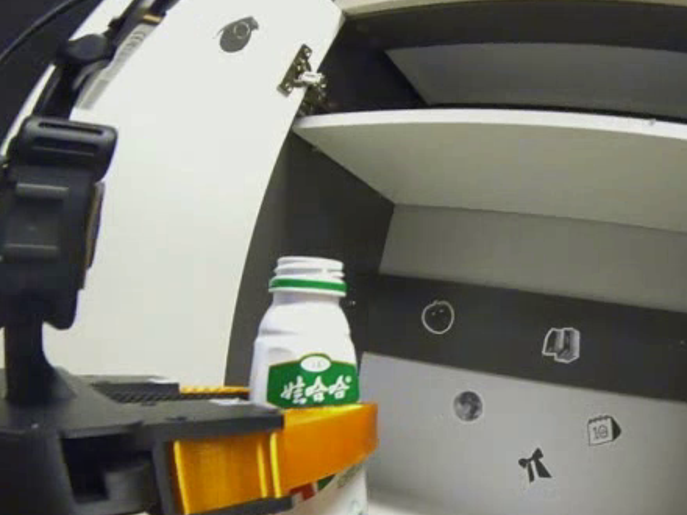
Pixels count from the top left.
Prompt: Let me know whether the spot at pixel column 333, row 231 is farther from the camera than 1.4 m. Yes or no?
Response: no

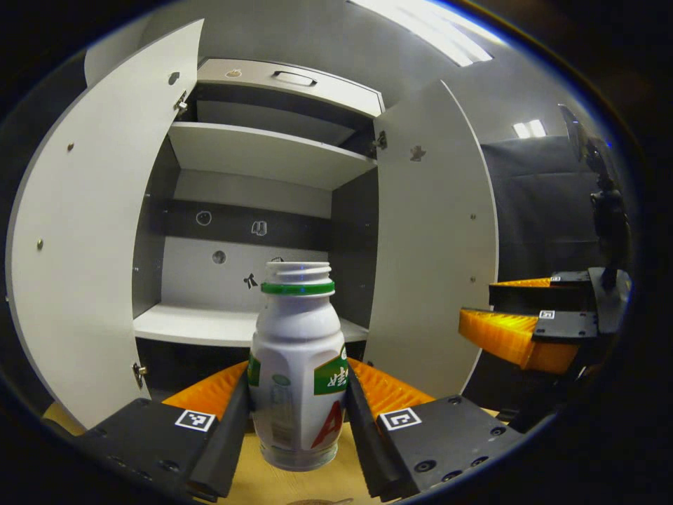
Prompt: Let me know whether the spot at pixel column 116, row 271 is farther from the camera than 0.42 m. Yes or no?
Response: no

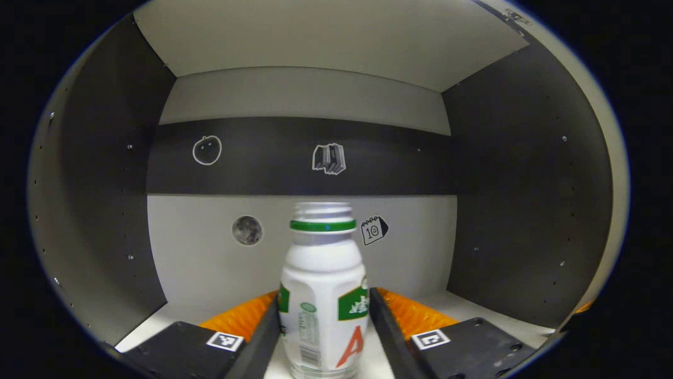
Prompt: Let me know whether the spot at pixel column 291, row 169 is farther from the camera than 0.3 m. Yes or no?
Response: no

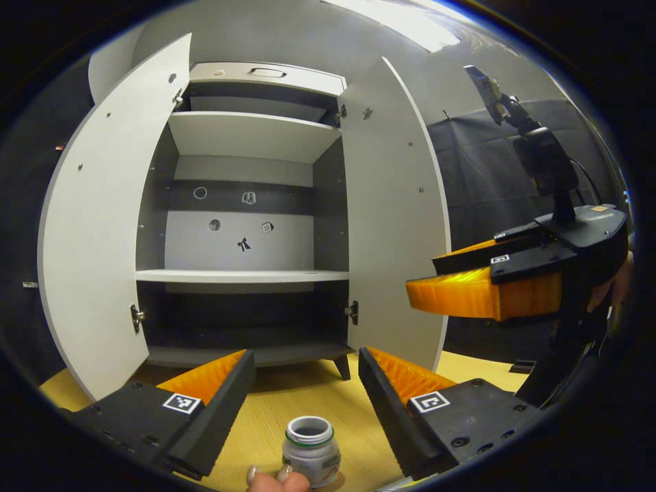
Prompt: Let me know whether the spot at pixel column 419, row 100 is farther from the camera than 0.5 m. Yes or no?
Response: yes

